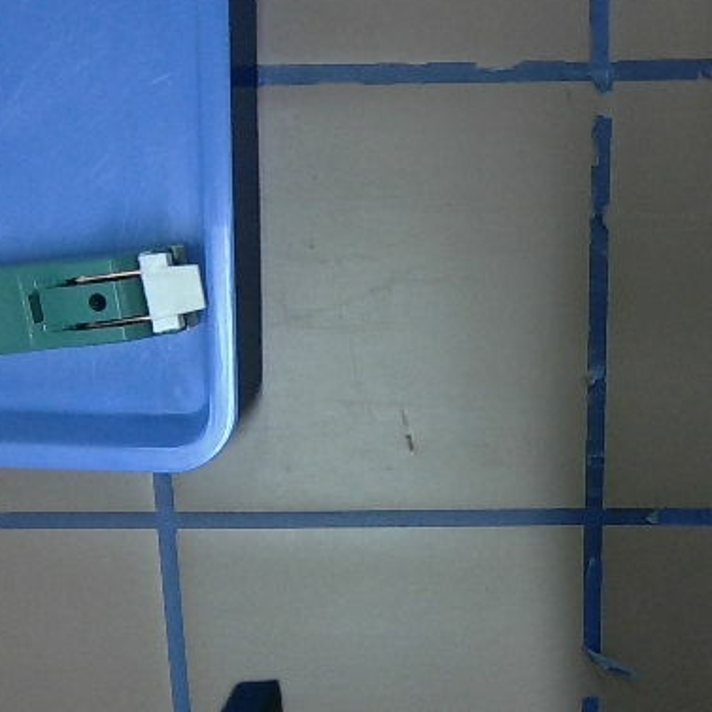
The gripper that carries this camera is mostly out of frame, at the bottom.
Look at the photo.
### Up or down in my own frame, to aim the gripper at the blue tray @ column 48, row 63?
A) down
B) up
B

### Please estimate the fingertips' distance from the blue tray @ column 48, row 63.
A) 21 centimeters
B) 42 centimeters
B

